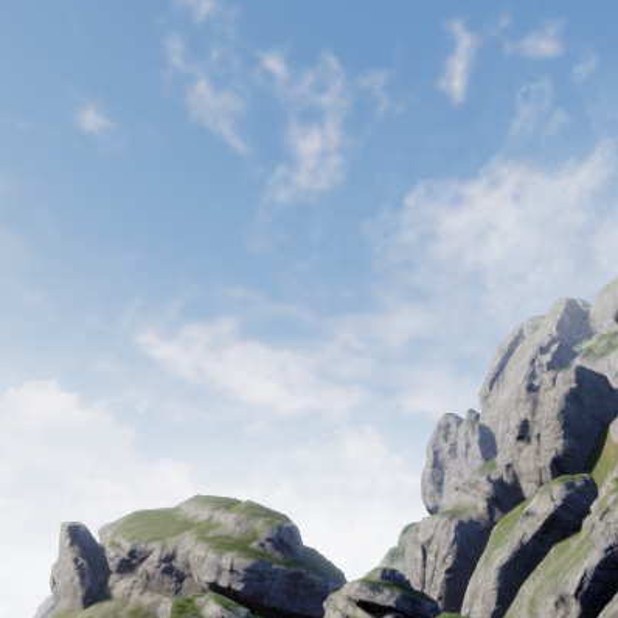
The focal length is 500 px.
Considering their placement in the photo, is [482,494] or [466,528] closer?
[466,528]

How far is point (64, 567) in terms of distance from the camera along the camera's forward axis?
218ft

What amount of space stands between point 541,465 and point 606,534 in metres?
28.4

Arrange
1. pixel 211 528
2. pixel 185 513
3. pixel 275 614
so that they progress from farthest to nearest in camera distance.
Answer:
pixel 185 513 > pixel 211 528 > pixel 275 614

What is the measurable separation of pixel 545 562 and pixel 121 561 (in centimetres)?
5534

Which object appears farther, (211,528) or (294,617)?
(211,528)

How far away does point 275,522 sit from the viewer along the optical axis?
6617cm

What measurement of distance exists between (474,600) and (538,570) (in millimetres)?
9071

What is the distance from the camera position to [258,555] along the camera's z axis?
2353 inches

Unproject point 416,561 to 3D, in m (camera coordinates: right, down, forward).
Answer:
(16.41, 38.40, 72.19)

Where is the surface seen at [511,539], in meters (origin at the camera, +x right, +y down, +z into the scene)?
(27.35, 31.20, 64.07)

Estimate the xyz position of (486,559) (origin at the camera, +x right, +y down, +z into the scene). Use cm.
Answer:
(2402, 3395, 6400)

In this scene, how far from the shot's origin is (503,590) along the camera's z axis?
2375 inches

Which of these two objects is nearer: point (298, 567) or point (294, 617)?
point (294, 617)

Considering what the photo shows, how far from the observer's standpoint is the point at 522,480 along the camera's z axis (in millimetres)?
75871

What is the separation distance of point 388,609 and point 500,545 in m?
31.1

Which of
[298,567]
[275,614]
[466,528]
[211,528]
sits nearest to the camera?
[275,614]

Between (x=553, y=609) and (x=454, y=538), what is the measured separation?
2792 cm

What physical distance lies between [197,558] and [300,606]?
14026 mm

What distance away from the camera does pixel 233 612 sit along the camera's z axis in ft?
120

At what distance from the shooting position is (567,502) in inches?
2540

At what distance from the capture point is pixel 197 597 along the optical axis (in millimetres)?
39538

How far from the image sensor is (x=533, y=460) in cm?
7602
